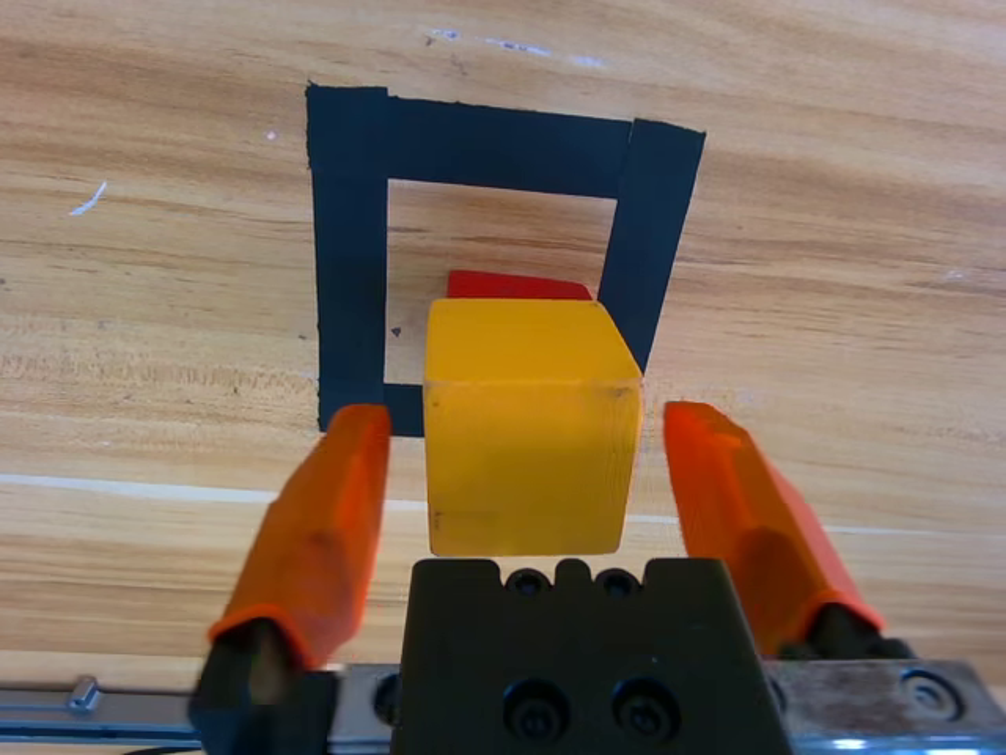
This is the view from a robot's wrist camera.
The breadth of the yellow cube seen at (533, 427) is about four centimetres.
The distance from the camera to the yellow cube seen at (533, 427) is eleven centimetres.
